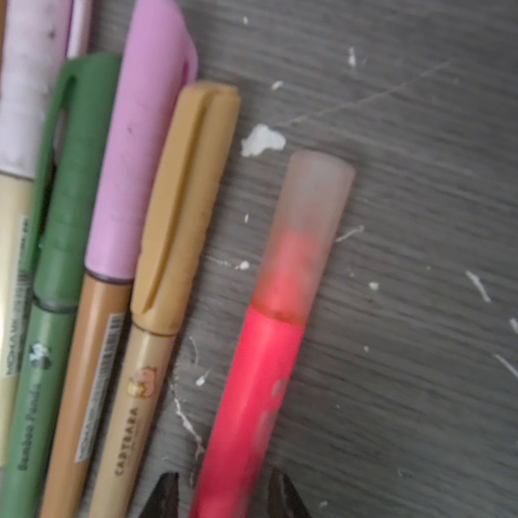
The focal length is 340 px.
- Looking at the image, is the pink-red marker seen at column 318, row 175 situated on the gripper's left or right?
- The pink-red marker seen at column 318, row 175? right.
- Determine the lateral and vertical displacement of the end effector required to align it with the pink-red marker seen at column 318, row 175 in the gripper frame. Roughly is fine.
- Move 0.02 metres right and 0.07 metres up.
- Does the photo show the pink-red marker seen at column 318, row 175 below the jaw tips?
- No.
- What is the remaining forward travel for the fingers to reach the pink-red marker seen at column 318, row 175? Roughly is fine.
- 0.02 metres.
